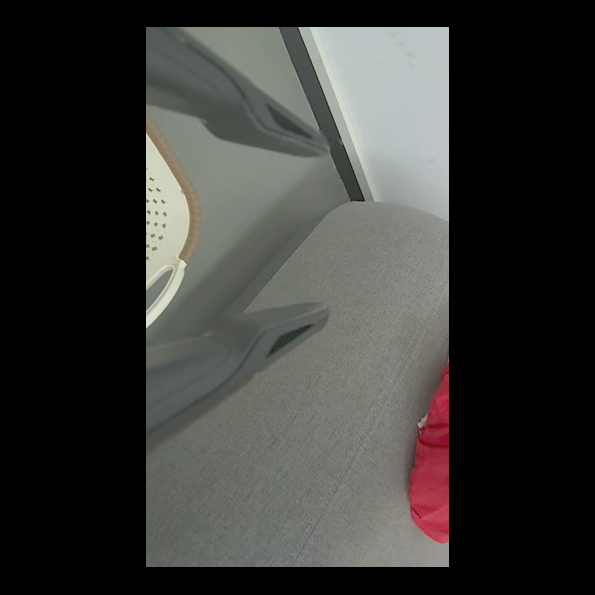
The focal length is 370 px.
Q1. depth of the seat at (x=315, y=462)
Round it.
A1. 14 in

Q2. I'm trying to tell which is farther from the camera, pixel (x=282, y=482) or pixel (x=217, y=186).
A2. pixel (x=217, y=186)

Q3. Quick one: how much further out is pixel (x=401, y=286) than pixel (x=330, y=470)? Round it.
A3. 3 in

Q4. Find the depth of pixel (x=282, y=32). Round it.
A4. 20 in

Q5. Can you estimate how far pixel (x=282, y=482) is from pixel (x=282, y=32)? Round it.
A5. 23 in

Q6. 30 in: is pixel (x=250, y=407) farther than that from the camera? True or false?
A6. false

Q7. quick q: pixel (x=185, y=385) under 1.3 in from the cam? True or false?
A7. false

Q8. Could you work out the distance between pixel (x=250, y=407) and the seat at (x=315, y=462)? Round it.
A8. 3 in

